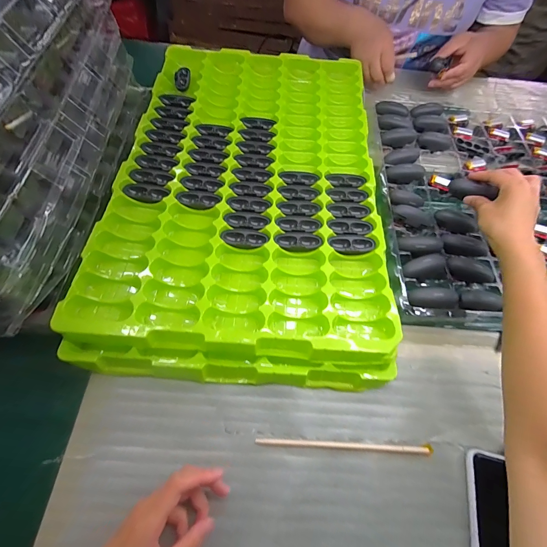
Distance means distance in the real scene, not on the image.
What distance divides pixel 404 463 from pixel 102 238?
454 mm

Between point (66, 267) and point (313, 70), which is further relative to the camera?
point (313, 70)

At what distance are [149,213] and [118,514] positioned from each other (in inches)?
14.34

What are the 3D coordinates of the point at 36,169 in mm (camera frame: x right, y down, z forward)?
(-263, -115, 303)

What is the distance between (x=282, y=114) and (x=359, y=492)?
56.5 centimetres

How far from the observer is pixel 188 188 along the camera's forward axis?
41.8 cm

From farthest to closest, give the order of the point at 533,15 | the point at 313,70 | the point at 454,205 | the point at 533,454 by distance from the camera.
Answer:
1. the point at 533,15
2. the point at 313,70
3. the point at 454,205
4. the point at 533,454

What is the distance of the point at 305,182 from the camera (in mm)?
440

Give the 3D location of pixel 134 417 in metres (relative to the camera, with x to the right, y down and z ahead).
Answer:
(-0.159, 0.165, 0.312)

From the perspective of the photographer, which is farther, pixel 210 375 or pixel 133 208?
pixel 133 208

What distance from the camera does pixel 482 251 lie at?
1.323 feet

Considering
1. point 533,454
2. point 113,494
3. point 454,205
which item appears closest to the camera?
point 533,454

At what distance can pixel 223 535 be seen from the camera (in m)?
0.266

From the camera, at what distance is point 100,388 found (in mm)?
318

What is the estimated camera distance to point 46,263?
309mm

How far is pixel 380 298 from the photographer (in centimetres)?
34.2

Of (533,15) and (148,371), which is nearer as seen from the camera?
(148,371)

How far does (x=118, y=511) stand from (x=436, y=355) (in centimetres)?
39.9

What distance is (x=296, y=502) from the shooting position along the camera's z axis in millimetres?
282

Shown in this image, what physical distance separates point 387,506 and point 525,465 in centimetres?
14.3

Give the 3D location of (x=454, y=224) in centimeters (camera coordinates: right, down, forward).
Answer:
(28.8, -7.7, 43.5)

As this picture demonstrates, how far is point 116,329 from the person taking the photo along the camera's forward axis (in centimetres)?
32.9

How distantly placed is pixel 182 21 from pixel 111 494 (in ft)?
6.061
